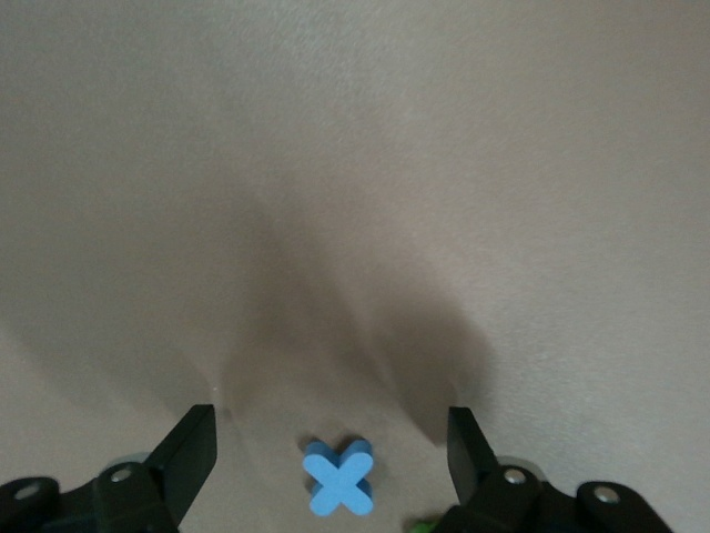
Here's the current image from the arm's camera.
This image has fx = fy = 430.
Hey, is the blue X-shaped letter within 34 mm of your fingertips right now? Answer yes or no.
Answer:
yes
